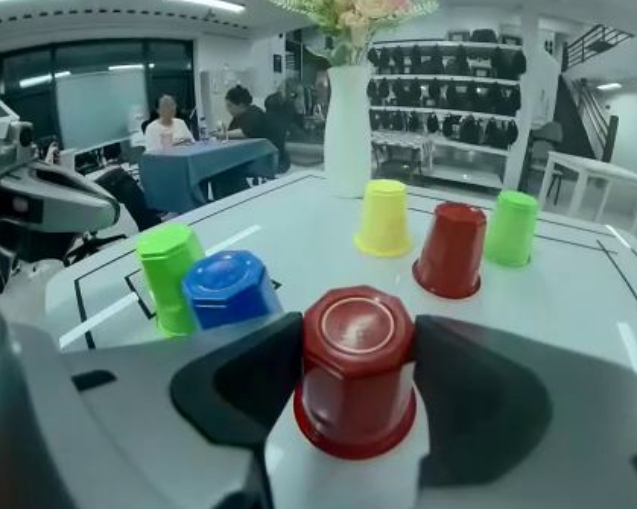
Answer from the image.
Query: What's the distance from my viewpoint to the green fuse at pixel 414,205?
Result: The camera can't see the green fuse from here.
